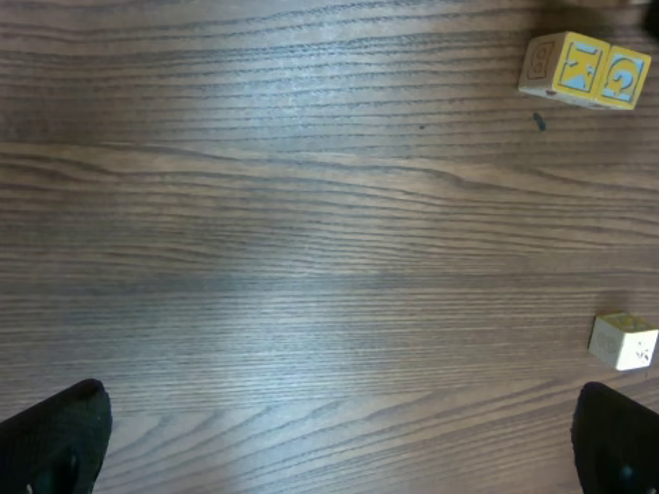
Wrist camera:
(1) Say the depth of pixel (169, 314). Roughly is fine.
Solution: 0.26 m.
(2) What is the Euclidean distance between pixel (431, 194) and pixel (472, 369)? Roughly is fine.
Solution: 0.14 m.
(3) Along the viewing direction, how far away is pixel (431, 194)? Roughly is fine.
Solution: 0.27 m.
(4) How far are pixel (652, 173) and pixel (488, 203) from each other? Roughly is fine.
Solution: 0.13 m.
